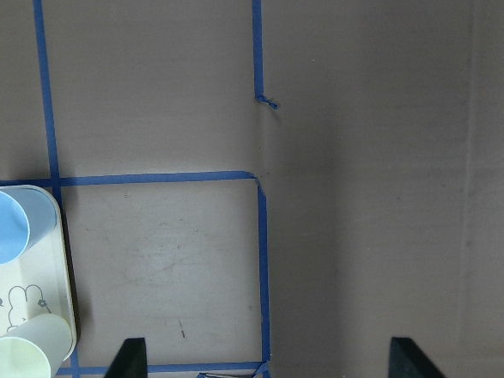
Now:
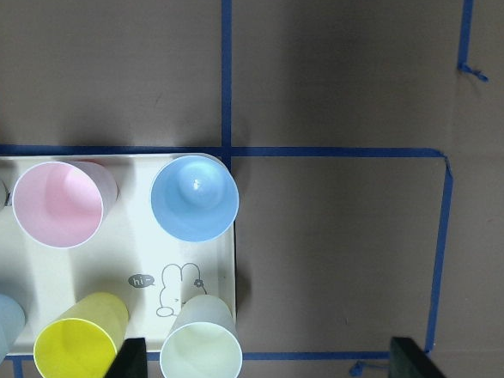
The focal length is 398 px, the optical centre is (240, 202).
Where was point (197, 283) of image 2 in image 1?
[40, 303]
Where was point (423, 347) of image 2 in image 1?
[261, 358]
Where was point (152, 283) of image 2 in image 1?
[1, 304]
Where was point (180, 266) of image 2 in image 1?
[24, 288]
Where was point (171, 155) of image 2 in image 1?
[3, 187]
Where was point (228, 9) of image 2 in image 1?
[44, 58]
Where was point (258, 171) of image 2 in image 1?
[87, 198]
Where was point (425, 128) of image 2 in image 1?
[233, 153]
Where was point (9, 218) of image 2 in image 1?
out of view
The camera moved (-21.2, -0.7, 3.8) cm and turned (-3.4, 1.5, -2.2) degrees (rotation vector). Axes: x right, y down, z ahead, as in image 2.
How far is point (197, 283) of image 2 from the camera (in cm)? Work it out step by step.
In image 1: (40, 303)
Lens distortion: small
Corrected for the turn = (40, 303) rotated by (3.4, -1.5, 2.2) degrees = (26, 271)
Shift in x = 26 - 197 = -171 px
Pixels from centre = 26 - 240 = -214 px
Depth = (focal length × move right - pixels from centre × move ahead) / shift = (398 × (-21.2) - (-214) × 3.8) / (-171) = (-8437.6 - (-813.2)) / (-171) = -7624.4 / (-171) = 44.6 cm
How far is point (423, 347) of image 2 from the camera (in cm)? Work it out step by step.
In image 1: (261, 358)
Lens distortion: small
Corrected for the turn = (261, 358) rotated by (3.4, -1.5, 2.2) degrees = (245, 332)
Shift in x = 245 - 423 = -178 px
Pixels from centre = 245 - 240 = 5 px
Depth = (focal length × move right - pixels from centre × move ahead) / shift = (398 × (-21.2) - 5 × 3.8) / (-178) = (-8437.6 - 19) / (-178) = -8456.6 / (-178) = 47.5 cm
